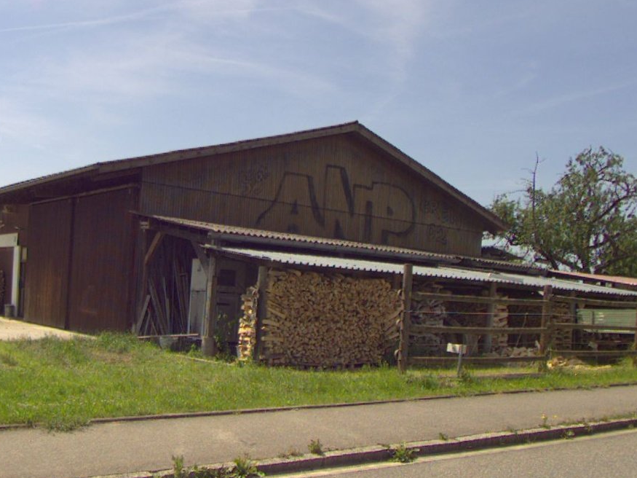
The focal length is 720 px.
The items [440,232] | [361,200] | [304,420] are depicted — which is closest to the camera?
[304,420]

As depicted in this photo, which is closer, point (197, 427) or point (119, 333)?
point (197, 427)

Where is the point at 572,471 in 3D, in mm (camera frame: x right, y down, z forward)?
(2306, 2076, 7081)

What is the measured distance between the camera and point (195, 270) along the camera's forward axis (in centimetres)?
1783

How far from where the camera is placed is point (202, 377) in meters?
10.4

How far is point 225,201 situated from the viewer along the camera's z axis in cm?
2123

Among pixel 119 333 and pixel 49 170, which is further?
pixel 49 170

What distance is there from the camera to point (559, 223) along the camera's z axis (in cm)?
3670

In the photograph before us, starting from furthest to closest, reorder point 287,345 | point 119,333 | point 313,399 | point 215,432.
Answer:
point 119,333
point 287,345
point 313,399
point 215,432

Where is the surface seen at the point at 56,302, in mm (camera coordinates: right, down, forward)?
(-8433, 1917, 22059)

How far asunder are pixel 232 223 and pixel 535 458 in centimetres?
1139

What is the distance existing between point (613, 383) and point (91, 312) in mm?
13478

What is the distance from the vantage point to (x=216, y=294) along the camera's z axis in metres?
17.7

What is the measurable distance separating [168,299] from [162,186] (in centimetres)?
298

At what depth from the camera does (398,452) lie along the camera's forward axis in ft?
24.0

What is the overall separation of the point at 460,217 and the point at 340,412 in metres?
21.0

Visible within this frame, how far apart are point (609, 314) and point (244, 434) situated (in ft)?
49.1

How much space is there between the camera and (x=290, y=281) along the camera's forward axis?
1504 cm

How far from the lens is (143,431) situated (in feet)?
21.6

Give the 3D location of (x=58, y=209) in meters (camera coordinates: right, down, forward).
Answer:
(-8.34, -1.00, 22.29)

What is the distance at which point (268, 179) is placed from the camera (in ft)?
73.2

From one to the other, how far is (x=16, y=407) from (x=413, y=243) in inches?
763
